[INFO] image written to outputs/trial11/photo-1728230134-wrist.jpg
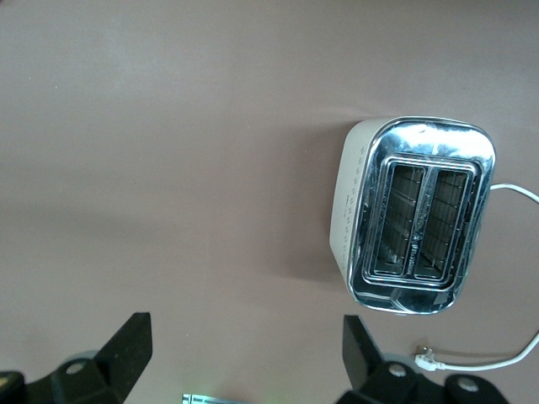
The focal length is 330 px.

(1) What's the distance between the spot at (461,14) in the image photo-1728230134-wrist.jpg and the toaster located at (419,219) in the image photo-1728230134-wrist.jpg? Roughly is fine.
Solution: Approx. 353 mm
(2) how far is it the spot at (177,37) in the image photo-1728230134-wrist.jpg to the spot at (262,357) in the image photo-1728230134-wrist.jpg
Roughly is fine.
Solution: Approx. 612 mm
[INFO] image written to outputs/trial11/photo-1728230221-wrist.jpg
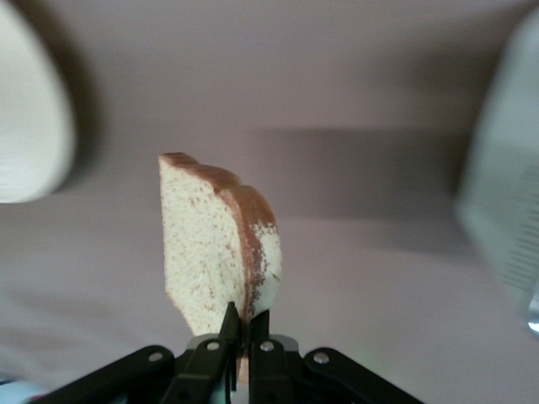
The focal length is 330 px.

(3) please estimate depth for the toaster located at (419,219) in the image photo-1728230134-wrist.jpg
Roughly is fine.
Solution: Approx. 402 mm
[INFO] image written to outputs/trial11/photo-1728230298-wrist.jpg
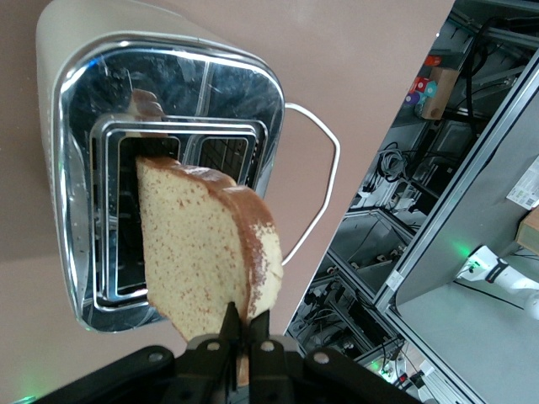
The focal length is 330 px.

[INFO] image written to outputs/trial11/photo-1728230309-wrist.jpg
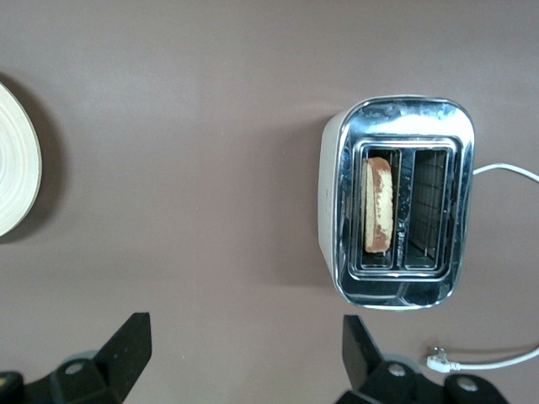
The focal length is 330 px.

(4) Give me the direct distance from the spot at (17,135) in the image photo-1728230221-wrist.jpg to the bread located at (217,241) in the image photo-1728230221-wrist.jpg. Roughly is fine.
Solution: Approx. 366 mm
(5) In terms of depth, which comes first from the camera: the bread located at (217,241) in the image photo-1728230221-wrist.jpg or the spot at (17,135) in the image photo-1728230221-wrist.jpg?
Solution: The bread located at (217,241) in the image photo-1728230221-wrist.jpg
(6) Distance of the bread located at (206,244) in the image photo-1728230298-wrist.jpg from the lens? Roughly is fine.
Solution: Approx. 159 mm
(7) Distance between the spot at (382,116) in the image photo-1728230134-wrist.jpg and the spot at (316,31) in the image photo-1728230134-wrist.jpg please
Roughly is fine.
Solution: Approx. 174 mm
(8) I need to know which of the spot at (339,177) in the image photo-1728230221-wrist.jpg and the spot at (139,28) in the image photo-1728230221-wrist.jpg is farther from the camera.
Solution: The spot at (339,177) in the image photo-1728230221-wrist.jpg
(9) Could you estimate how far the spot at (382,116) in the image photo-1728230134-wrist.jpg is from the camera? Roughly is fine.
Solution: Approx. 544 mm
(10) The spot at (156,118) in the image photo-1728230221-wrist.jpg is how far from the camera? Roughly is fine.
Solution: Approx. 394 mm
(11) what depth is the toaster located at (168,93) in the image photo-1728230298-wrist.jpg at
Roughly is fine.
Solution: Approx. 201 mm
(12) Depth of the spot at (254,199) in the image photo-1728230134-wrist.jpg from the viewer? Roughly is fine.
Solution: Approx. 583 mm
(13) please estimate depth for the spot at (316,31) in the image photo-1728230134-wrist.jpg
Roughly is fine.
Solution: Approx. 517 mm
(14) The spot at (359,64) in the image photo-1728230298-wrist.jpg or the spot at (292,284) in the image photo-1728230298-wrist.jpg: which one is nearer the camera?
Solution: The spot at (359,64) in the image photo-1728230298-wrist.jpg
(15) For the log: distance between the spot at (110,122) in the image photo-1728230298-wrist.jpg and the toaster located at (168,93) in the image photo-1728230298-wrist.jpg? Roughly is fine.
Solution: Approx. 38 mm
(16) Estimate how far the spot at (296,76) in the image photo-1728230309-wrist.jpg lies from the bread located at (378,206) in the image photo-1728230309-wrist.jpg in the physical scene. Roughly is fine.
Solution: Approx. 270 mm
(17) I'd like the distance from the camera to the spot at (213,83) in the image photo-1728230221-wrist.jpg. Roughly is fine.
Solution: Approx. 363 mm
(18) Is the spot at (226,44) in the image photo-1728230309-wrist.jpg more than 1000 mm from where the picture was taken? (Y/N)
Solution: N
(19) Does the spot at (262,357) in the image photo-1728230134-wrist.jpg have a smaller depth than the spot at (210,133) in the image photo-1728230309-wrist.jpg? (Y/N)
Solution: N
